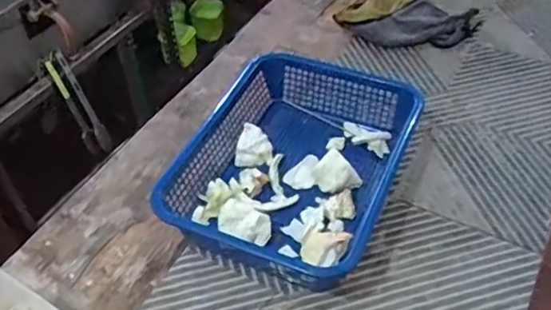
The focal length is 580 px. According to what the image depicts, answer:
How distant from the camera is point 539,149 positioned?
853 mm

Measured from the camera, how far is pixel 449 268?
28.07 inches

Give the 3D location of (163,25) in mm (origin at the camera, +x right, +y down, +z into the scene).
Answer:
(-308, -356, 1593)

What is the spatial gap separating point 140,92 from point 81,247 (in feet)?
3.143

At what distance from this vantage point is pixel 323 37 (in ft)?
3.350

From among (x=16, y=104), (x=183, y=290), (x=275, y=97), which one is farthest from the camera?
(x=16, y=104)

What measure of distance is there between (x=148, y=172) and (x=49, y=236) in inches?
6.18

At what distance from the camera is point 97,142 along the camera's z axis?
56.77 inches

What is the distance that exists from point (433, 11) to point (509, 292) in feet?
1.726

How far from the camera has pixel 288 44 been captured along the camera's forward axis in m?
1.034

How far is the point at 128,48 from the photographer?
1580mm

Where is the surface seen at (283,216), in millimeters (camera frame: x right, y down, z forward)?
(11, 82, 768)

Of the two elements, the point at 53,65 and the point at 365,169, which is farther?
the point at 53,65

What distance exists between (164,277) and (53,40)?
2.724 feet

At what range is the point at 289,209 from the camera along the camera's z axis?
770 mm

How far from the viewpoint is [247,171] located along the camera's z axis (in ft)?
2.614

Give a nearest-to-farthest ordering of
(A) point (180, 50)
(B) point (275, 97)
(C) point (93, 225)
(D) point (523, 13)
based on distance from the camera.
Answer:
(C) point (93, 225)
(B) point (275, 97)
(D) point (523, 13)
(A) point (180, 50)

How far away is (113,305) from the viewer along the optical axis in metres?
0.691

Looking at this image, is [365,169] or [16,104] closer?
[365,169]

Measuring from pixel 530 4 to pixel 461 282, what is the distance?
620 mm

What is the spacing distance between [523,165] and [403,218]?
0.683 feet

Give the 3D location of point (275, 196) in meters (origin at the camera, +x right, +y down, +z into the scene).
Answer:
(-0.001, 0.055, 0.776)

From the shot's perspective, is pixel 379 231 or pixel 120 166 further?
pixel 120 166
